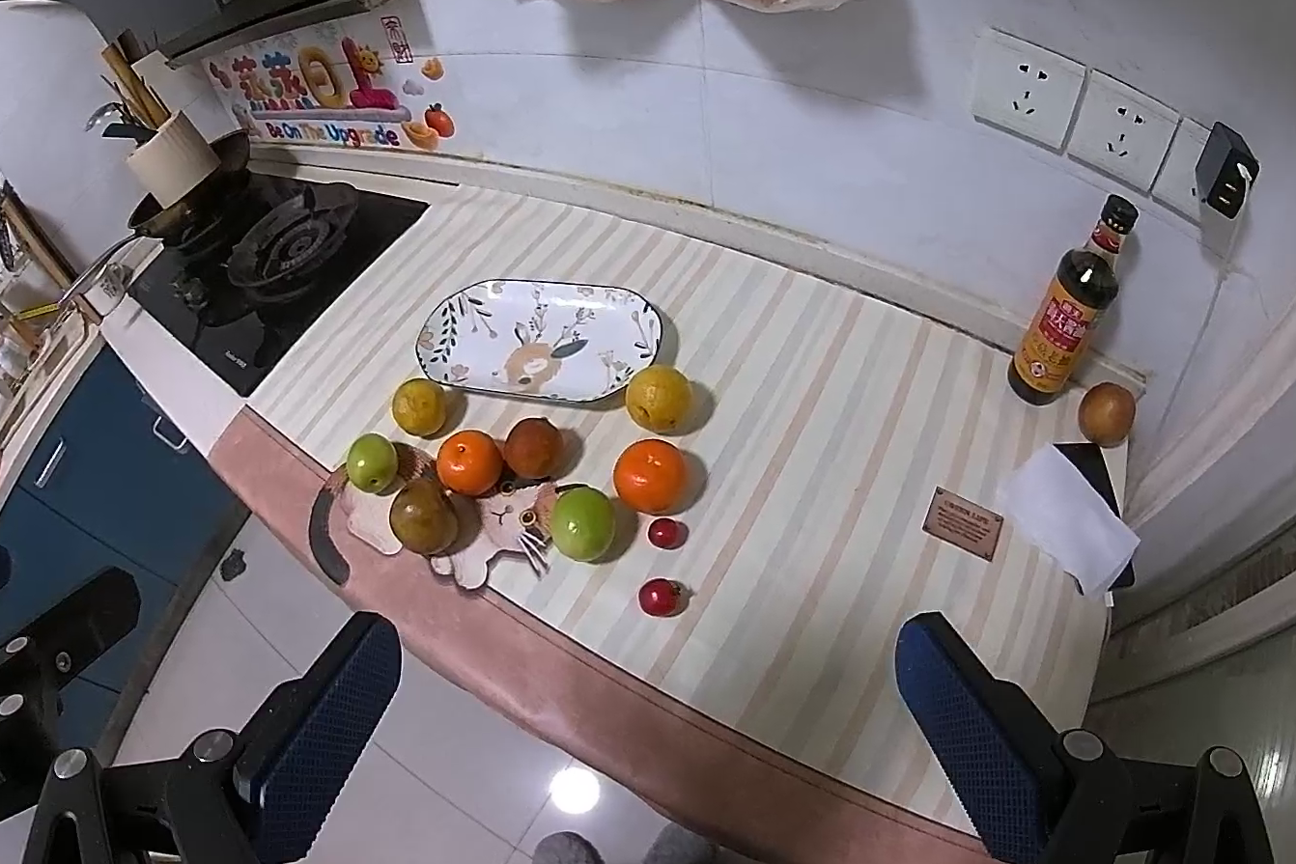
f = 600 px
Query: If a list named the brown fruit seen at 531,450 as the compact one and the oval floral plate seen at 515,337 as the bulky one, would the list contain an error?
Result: no
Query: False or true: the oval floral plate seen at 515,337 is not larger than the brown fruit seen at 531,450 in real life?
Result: false
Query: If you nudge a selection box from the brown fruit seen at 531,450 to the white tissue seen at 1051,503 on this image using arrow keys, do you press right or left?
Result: right
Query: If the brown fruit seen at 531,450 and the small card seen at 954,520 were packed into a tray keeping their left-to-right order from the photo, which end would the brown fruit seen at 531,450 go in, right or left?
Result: left
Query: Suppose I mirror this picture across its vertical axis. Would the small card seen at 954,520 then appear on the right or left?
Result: left
